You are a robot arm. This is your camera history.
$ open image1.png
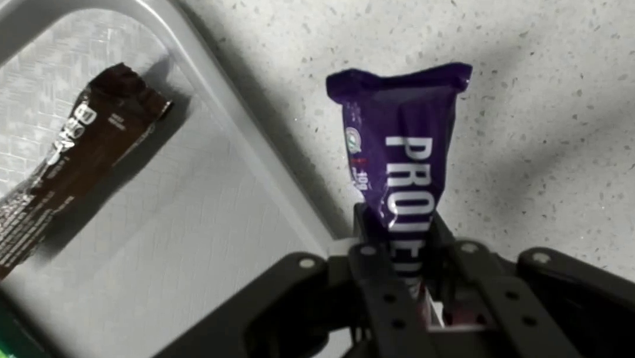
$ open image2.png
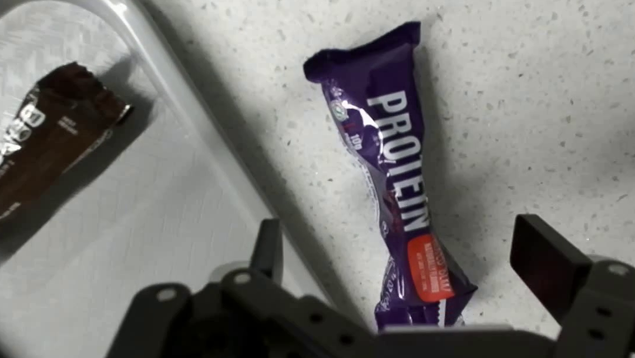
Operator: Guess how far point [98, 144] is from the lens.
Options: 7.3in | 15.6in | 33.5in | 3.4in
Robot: 7.3in
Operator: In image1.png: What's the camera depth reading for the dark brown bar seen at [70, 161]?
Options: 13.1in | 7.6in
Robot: 7.6in
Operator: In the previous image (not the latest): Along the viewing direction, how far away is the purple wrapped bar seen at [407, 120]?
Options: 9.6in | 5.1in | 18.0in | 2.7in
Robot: 5.1in
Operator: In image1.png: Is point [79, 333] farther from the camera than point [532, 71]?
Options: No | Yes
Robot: Yes
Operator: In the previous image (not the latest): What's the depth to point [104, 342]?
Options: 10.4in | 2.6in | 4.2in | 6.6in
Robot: 10.4in
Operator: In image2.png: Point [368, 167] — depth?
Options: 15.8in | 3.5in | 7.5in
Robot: 7.5in
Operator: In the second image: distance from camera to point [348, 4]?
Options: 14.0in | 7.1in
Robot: 7.1in
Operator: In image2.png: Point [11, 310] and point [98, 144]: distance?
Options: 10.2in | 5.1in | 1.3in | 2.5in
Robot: 5.1in
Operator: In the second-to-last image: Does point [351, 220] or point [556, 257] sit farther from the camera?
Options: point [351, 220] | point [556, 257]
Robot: point [351, 220]
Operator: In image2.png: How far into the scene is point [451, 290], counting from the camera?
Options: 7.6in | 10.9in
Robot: 7.6in
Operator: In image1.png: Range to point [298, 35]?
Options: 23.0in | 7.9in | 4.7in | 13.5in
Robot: 7.9in
